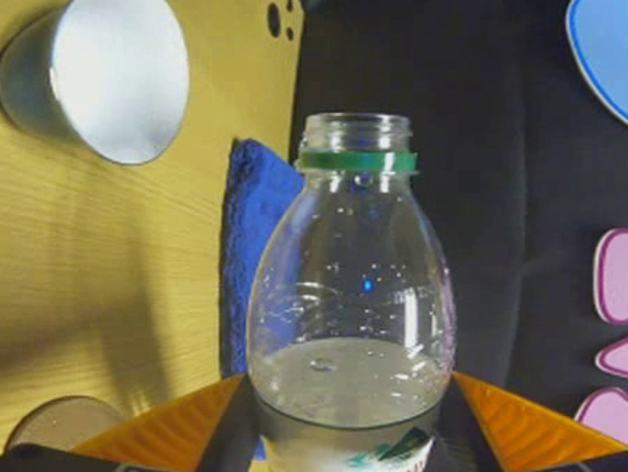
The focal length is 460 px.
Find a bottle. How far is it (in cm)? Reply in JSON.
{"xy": [349, 306], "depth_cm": 11.3}
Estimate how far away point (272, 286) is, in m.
0.122
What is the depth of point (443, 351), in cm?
12.3
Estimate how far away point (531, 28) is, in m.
0.544
